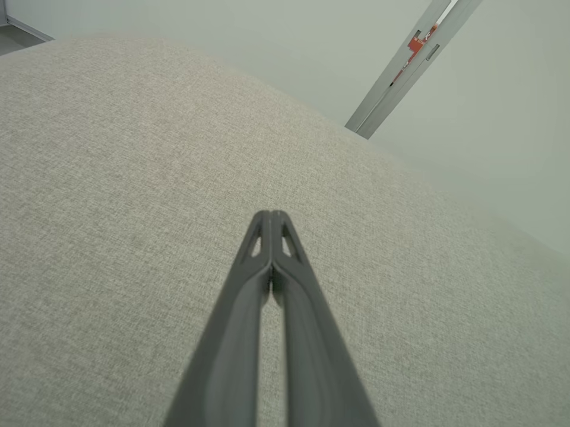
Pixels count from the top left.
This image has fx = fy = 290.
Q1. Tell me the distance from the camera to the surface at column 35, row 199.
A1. Approximately 15.5 centimeters.

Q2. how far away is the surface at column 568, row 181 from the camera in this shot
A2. Approximately 73.3 centimeters.

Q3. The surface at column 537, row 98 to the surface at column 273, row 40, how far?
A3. Approximately 58.4 centimeters.

